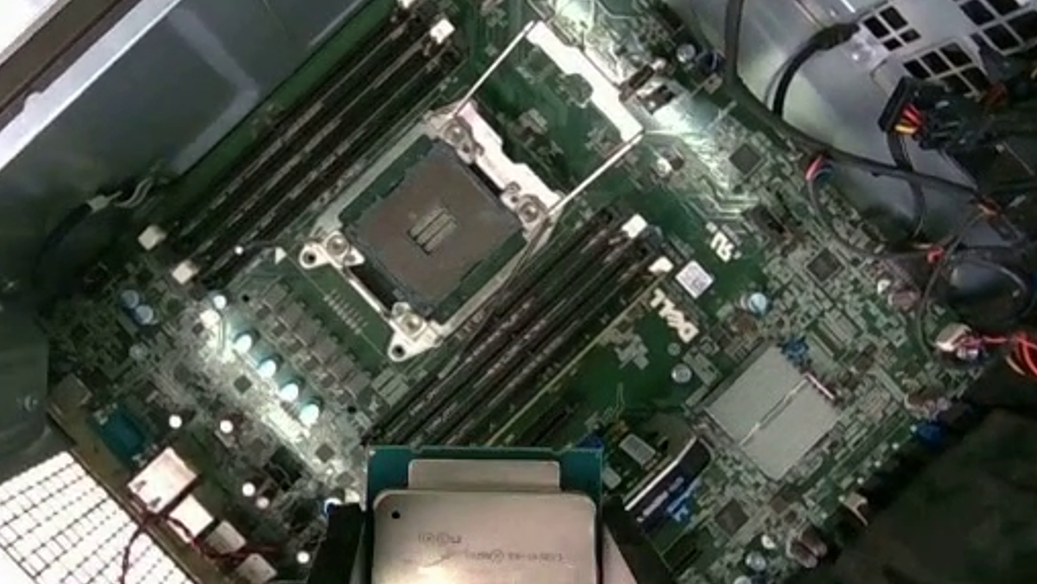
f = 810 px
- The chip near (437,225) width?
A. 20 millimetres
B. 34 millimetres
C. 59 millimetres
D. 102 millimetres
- C
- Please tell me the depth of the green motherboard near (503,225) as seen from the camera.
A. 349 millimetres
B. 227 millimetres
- A
